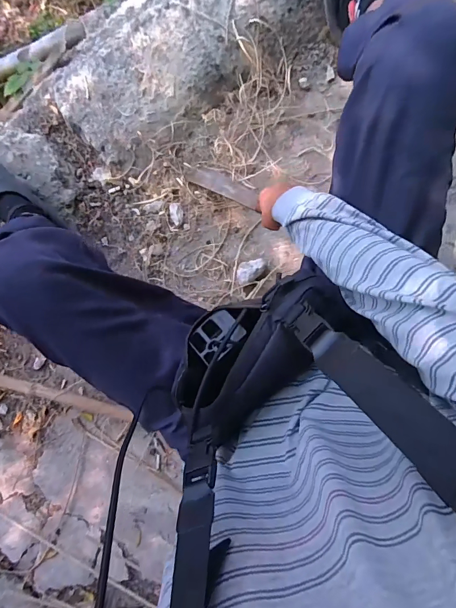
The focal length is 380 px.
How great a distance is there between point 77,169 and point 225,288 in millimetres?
478

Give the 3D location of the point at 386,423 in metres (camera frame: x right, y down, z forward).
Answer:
(0.110, 0.083, 0.264)

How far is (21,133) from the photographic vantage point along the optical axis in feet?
3.044

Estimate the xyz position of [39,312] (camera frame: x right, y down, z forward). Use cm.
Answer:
(-22.8, 1.1, 46.0)

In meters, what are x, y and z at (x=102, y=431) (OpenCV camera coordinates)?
(-0.335, 0.341, 1.017)

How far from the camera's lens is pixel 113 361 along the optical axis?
1.677 feet

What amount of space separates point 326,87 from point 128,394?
0.799 m

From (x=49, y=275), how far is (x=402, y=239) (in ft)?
1.377

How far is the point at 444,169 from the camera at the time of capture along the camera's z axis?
0.439m

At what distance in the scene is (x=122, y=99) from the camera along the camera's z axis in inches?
33.78

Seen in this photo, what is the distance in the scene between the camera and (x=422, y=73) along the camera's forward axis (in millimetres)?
396

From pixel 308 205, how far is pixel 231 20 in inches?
21.48

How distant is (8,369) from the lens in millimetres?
1082

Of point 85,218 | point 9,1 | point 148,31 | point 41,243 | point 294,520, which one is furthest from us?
point 9,1

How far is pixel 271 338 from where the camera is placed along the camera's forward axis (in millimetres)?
420

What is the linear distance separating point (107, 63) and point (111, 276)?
608 mm

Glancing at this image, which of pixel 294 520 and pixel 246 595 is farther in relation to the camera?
pixel 294 520

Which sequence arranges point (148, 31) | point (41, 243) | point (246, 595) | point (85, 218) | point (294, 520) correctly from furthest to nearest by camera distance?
1. point (85, 218)
2. point (148, 31)
3. point (41, 243)
4. point (294, 520)
5. point (246, 595)

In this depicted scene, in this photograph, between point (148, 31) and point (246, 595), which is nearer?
point (246, 595)

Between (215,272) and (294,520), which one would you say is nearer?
(294,520)

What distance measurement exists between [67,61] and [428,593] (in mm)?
1184

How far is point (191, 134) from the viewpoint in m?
0.901

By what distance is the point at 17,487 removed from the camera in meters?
1.078
